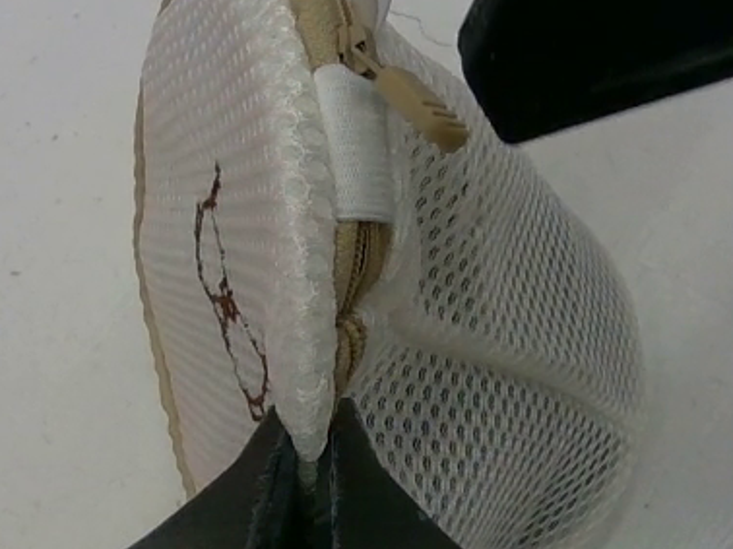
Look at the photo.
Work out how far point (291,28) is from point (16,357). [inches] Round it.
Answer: 10 inches
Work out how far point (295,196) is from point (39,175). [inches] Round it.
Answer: 12 inches
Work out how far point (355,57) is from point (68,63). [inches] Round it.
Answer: 13 inches
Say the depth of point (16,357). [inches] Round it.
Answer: 13 inches
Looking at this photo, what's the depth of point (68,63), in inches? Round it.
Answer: 16 inches
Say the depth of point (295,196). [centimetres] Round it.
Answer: 12 centimetres
